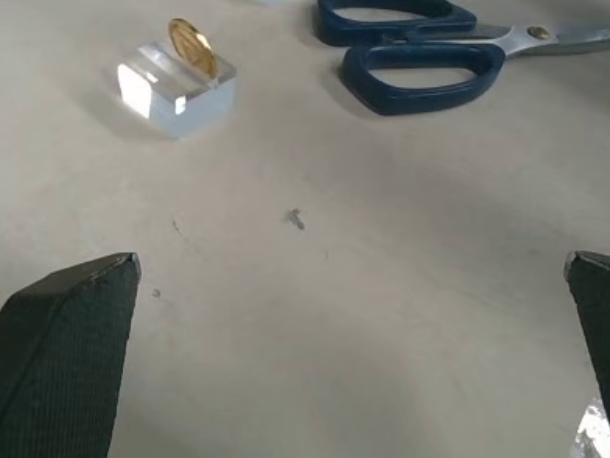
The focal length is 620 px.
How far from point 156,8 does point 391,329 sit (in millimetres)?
177

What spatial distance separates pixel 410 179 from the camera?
0.735 feet

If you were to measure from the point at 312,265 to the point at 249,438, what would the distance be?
60mm

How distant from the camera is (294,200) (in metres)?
0.208

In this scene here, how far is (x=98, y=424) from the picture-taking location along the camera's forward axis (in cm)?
8.1

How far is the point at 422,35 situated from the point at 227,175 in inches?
4.69

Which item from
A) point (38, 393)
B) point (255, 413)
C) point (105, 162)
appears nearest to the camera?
point (38, 393)

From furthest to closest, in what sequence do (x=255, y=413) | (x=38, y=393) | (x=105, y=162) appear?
(x=105, y=162) → (x=255, y=413) → (x=38, y=393)

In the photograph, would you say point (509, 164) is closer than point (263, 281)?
No

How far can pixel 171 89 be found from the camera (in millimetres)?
215

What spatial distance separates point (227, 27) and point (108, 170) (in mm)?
98

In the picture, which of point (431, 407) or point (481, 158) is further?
point (481, 158)

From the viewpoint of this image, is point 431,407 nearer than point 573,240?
Yes

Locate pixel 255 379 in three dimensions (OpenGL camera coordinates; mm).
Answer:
(-13, -40, -162)

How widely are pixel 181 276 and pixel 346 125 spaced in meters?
0.094

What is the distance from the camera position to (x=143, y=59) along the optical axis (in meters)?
0.221

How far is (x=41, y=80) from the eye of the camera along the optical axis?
8.87 inches

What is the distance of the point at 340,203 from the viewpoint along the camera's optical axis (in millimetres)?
211

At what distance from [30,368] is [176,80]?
0.555ft

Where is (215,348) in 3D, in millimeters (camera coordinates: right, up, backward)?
(-24, -33, -167)

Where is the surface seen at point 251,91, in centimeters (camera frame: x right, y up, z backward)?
(-2.1, 5.4, -24.1)

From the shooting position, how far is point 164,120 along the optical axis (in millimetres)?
217

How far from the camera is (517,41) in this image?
28.6 centimetres
